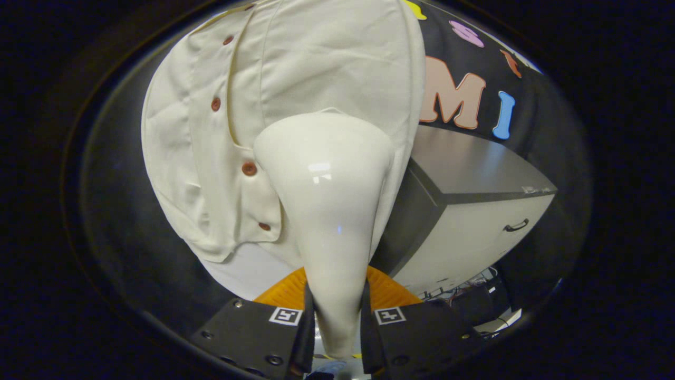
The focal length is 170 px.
Order pixel <392, 70> and pixel <256, 278> by distance to the camera: which is closest? -> pixel <392, 70>
What depth would a depth sensor at the camera report for pixel <473, 120>? -> 0.472 meters
Which is closest to the camera between pixel <449, 103> and pixel <234, 177>? -> pixel <234, 177>
Depth reading at pixel <206, 222>? -> 0.182 meters
Range to pixel <241, 161>? -> 0.145 meters
